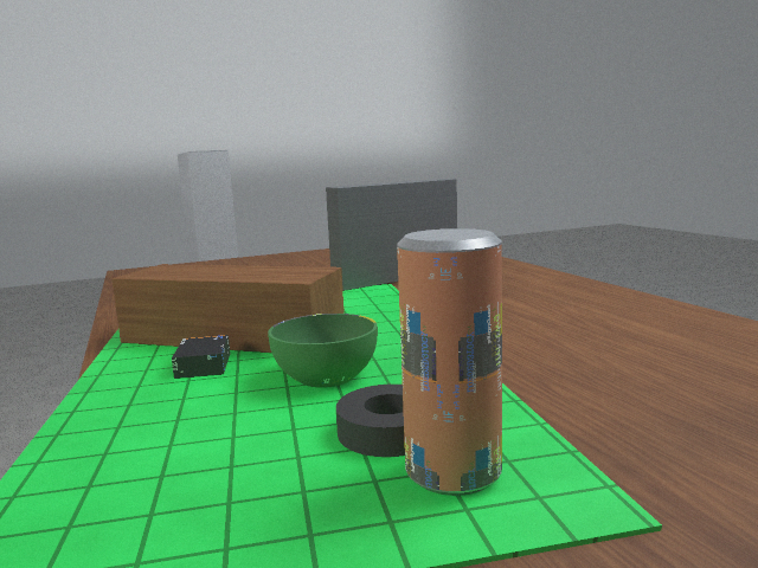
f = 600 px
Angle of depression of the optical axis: 12 degrees
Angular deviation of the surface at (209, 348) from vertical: 89 degrees
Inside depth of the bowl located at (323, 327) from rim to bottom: 0.03 meters
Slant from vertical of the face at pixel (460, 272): 0 degrees
